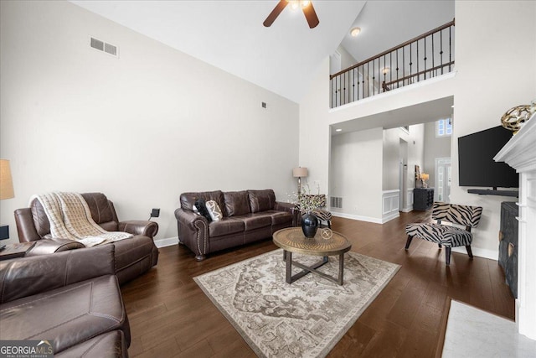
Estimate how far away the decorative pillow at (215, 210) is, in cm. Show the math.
Edge pixels: (210, 200), (219, 221)
True size ≈ 38.8 cm
Size in the image = √((219 - 210)² + (221 - 200)²) = 23 px
Focal length ≈ 190 px
Distance from the camera = focal length × true size / size in the image = 190 × 38.8 / 23 = 320.5 cm
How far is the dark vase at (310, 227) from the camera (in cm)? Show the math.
Edge pixels: (309, 212), (309, 238)
True size ≈ 30.7 cm
Size in the image = 238 - 212 = 26 px
Distance from the camera = focal length × true size / size in the image = 190 × 30.7 / 26 = 224.3 cm
